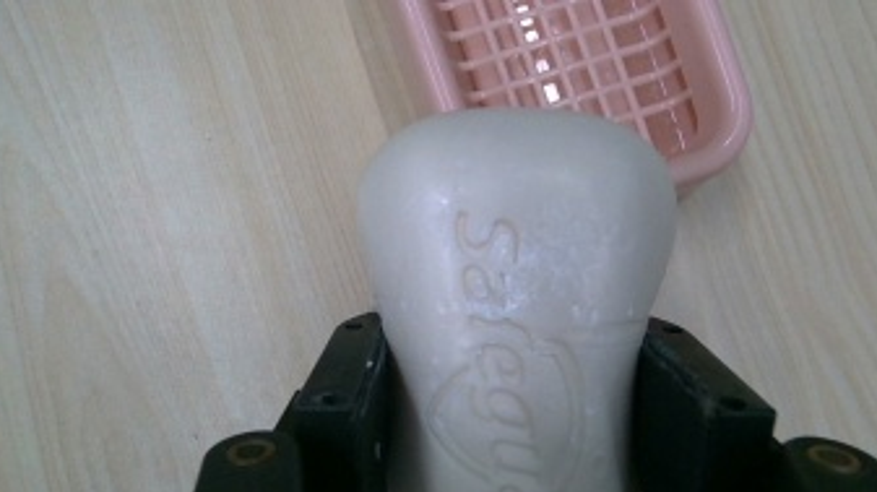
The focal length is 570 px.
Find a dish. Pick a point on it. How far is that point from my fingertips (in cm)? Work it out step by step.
Where the fingertips would meet: pixel (494, 345), depth ≈ 11.2 cm
Dish: pixel (589, 66), depth ≈ 17.4 cm
Ahead = object depth - fingertip depth = 17.4 - 11.2 = 6.2 cm
Right of the fingertips ≈ 3.4 cm
Down from the fingertips ≈ -8.2 cm
Total distance = √(ahead² + right² + down²) = √(6.2² + 3.4² + (-8.2)²) = 10.8 cm
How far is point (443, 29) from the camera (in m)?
0.16
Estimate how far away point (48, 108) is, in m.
0.18
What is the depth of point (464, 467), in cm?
7.1
